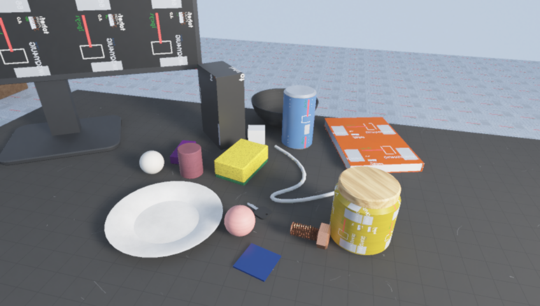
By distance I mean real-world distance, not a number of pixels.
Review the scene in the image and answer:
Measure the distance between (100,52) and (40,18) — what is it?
108 mm

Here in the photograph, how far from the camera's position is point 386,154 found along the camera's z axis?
674mm

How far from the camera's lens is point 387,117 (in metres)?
2.779

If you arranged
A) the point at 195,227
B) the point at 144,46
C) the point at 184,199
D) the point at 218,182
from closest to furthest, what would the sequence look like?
1. the point at 195,227
2. the point at 184,199
3. the point at 218,182
4. the point at 144,46

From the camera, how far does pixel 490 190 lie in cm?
60.9

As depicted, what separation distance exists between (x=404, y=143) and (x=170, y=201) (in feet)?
1.578

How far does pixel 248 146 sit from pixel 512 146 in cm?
58.6

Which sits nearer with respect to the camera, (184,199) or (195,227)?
(195,227)

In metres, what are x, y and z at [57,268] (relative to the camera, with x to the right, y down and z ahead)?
(-0.276, 0.150, 0.443)

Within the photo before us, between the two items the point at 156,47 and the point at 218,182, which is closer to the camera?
the point at 218,182

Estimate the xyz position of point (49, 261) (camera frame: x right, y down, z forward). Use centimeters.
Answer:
(-29.2, 14.4, 45.2)

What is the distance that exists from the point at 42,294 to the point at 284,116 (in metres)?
0.486

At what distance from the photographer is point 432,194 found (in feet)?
1.959

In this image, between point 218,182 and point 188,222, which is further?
point 218,182

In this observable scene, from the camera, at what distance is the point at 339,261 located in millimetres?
462

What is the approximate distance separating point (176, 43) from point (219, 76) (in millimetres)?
153

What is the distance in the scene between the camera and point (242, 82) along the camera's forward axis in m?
0.668

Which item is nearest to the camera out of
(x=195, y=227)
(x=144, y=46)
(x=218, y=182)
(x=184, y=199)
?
(x=195, y=227)

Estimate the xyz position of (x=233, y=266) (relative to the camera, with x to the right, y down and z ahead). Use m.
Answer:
(-0.048, 0.149, 0.448)

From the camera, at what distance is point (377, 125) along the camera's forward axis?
789mm

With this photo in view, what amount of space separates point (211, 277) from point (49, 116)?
53.1 cm

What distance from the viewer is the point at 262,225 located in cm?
51.9

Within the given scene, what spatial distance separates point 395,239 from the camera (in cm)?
50.0
